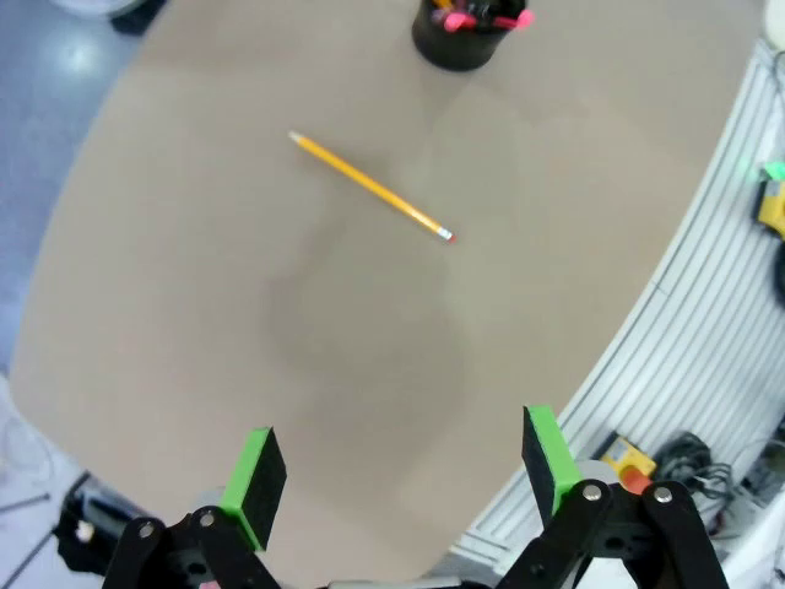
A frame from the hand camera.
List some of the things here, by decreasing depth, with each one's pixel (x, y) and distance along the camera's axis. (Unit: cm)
- yellow pencil: [308, 145], 38.8 cm
- black pen cup: [461, 49], 32.8 cm
- pink pen: [525, 17], 27.2 cm
- pink pen: [454, 21], 26.8 cm

